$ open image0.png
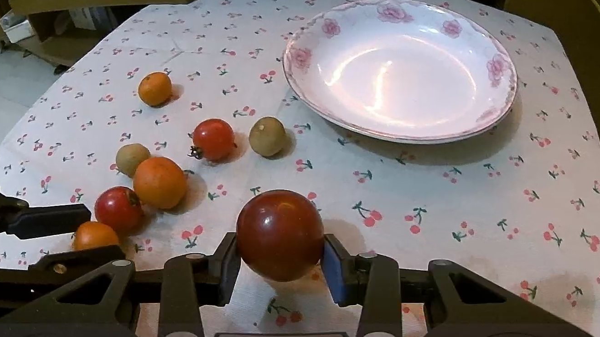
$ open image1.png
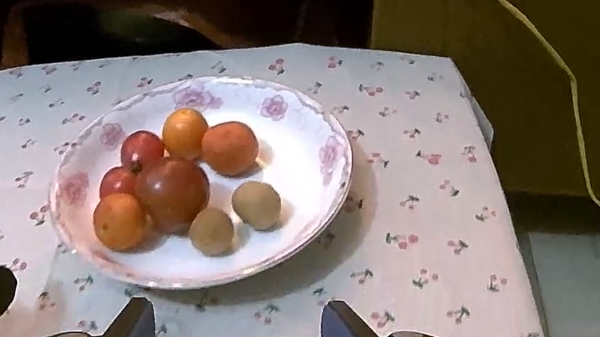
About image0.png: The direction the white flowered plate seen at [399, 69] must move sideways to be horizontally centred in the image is left.
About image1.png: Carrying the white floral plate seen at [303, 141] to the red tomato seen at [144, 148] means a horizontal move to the left in the frame.
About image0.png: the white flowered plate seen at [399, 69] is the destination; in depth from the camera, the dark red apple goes farther
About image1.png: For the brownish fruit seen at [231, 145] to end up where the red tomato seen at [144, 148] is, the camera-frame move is 54 mm to the left, 1 mm down and 7 mm forward.
